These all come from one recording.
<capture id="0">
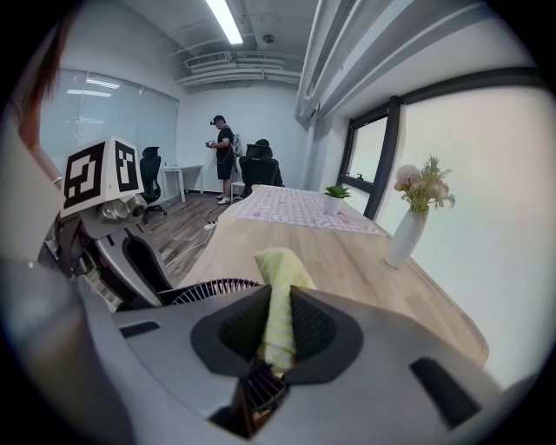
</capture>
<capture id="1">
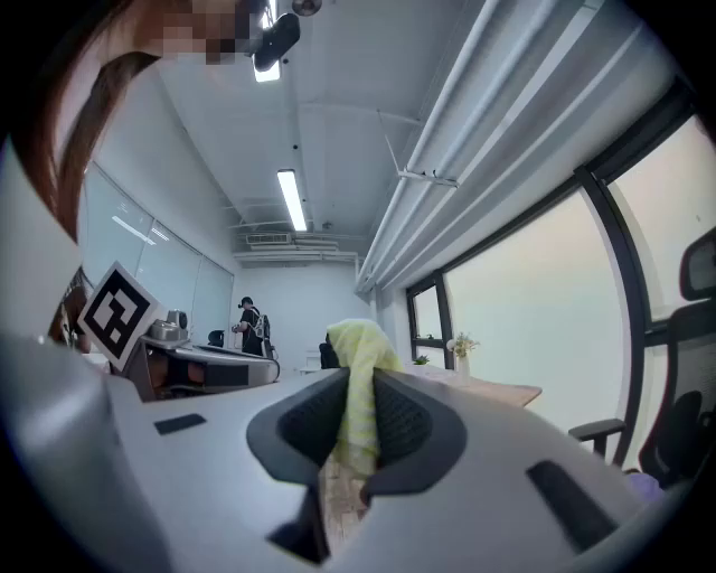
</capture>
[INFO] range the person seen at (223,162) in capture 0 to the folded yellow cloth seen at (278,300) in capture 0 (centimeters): 297
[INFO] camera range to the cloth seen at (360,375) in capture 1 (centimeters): 10
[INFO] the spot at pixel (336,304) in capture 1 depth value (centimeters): 377
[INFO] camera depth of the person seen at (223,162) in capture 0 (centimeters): 246
